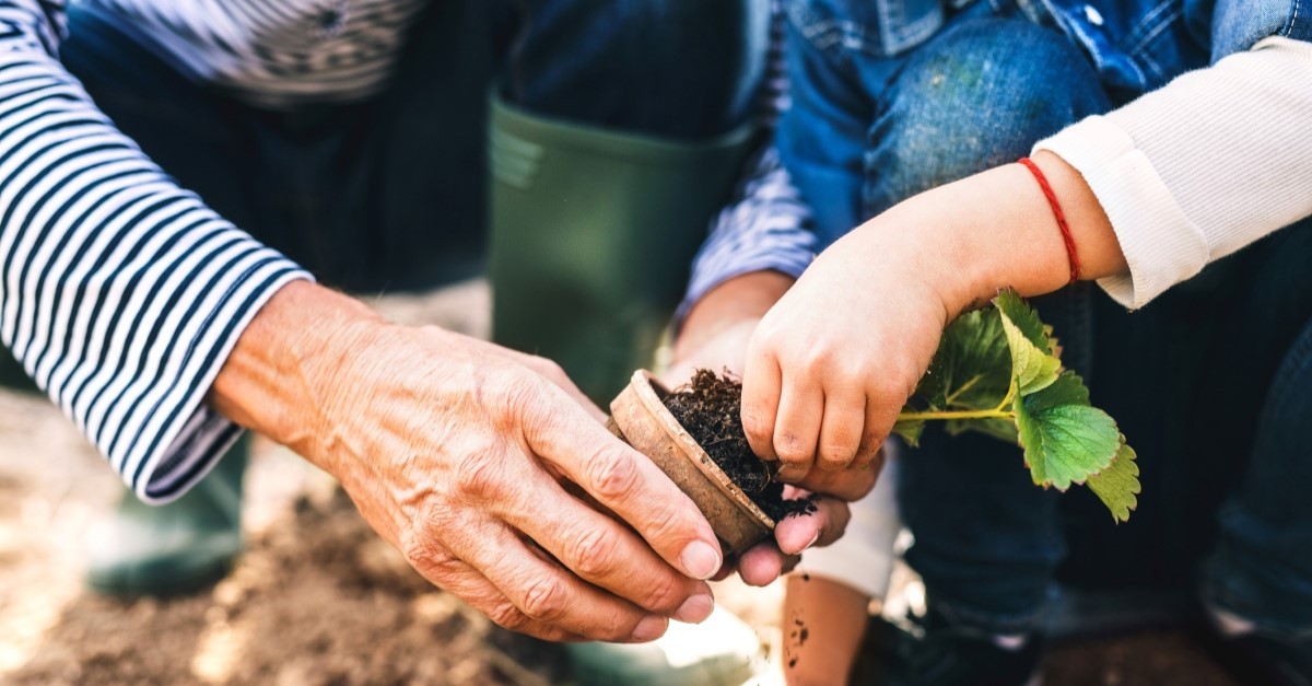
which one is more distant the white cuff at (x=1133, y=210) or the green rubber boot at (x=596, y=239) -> It would be the green rubber boot.
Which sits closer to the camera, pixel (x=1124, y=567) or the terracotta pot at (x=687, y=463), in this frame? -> It looks like the terracotta pot at (x=687, y=463) is nearer.
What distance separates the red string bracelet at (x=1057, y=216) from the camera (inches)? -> It's roughly 19.6 in from the lens.
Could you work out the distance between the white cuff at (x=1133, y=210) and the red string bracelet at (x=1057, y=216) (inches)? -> approx 1.0 in
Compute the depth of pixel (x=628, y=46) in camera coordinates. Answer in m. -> About 0.733 m.
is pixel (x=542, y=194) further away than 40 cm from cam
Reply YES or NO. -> YES
